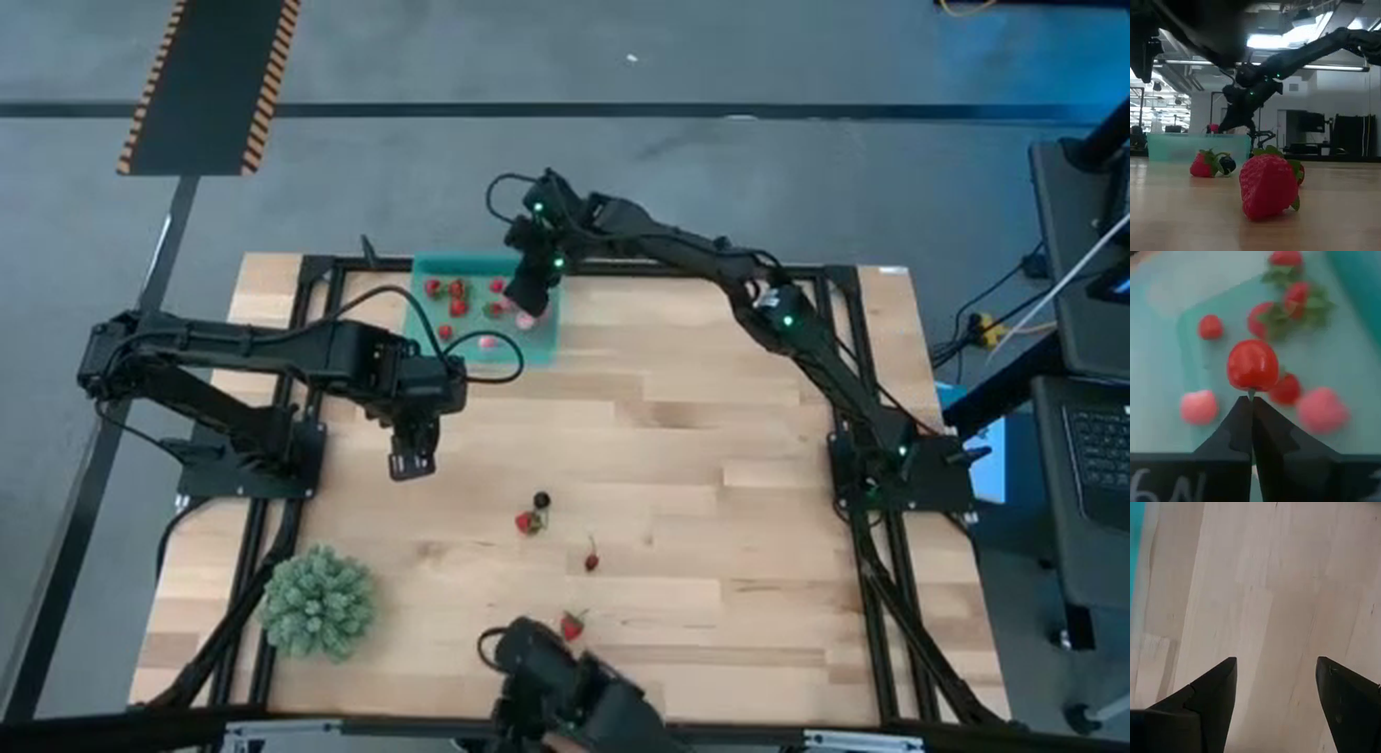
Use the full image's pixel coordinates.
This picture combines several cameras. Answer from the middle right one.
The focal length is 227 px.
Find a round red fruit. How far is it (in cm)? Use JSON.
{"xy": [1251, 364], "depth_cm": 9.7}
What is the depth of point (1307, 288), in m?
0.193
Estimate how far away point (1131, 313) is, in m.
0.297
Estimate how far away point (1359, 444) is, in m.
0.153
